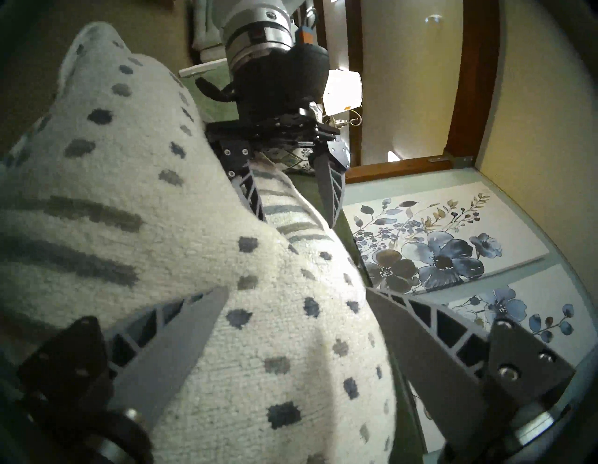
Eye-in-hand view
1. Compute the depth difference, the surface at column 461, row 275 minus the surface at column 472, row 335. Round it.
109 centimeters.
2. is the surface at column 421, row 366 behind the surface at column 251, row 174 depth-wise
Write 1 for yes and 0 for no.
0
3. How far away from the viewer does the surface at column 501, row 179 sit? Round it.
164 centimeters.
